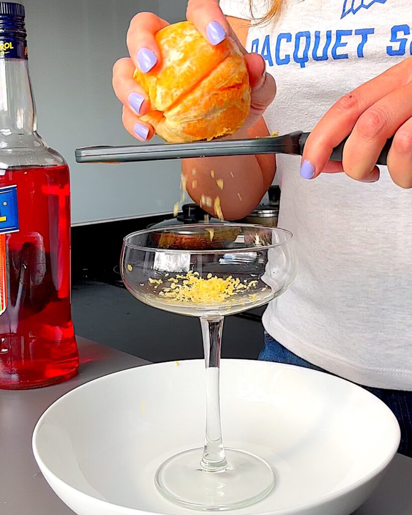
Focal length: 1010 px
the depth at the clear glass rim at (210, 250)? Tell me briefly.
Answer:
About 59.5 cm.
At what distance from the camera does pixel (382, 375) appear? Tell me briefly.
Answer:
It's roughly 74.4 cm from the lens.
From where this photo was taken, how far away is the peeled orange at (195, 86)? Tell me briefly.
Answer:
Roughly 62.5 cm from the viewpoint.
